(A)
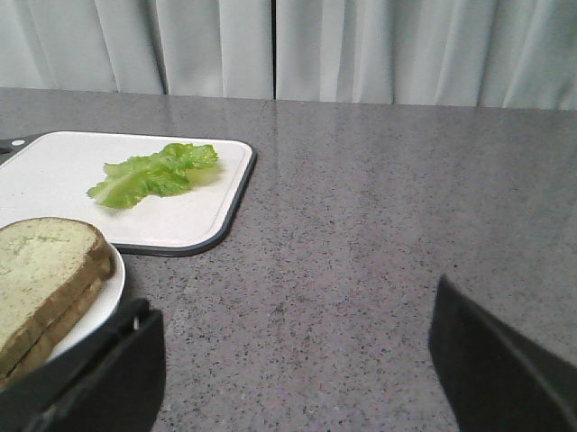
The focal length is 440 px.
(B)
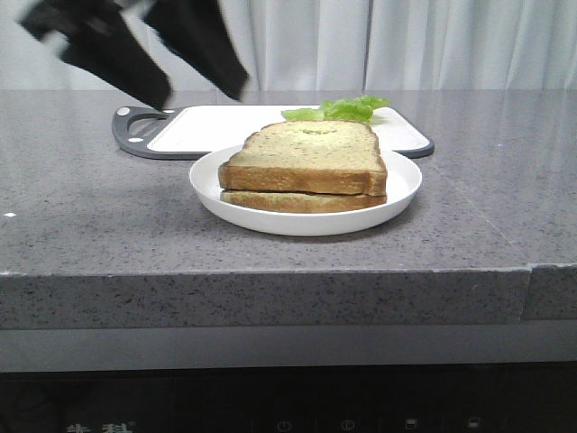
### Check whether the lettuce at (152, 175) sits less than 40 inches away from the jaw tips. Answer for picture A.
yes

